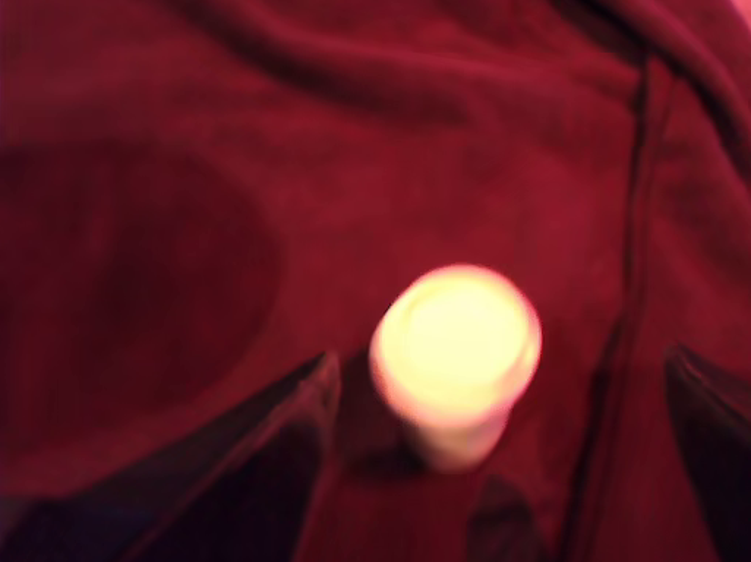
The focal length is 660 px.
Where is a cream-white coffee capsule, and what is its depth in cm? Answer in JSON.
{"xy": [454, 362], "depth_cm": 14.1}
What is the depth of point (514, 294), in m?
0.15
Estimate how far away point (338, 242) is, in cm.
19.8
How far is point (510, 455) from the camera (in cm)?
17.2
